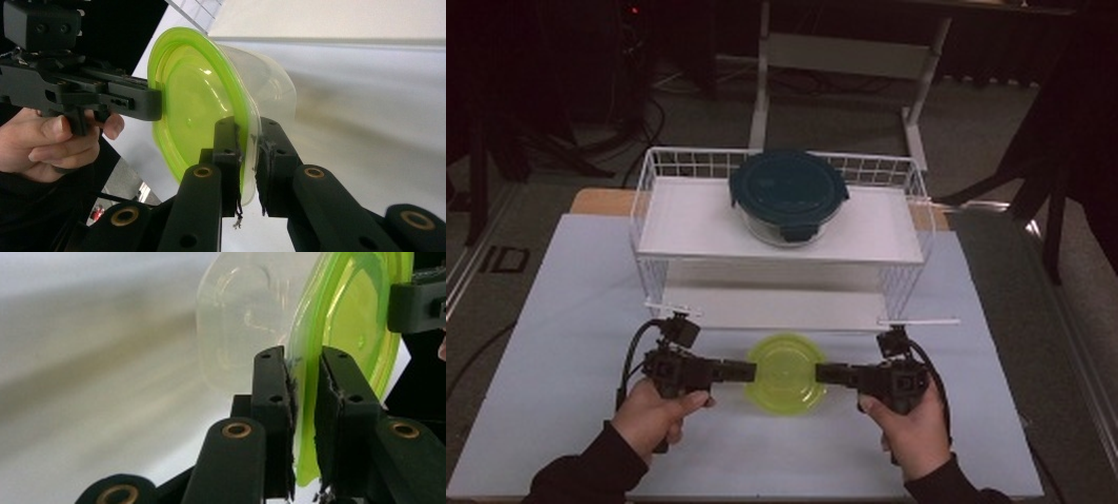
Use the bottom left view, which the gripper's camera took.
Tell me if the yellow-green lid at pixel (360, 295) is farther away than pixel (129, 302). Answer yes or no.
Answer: No.
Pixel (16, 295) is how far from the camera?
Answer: 183 mm.
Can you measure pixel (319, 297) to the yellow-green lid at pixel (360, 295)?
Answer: 60 mm.
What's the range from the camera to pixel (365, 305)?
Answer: 152 mm.
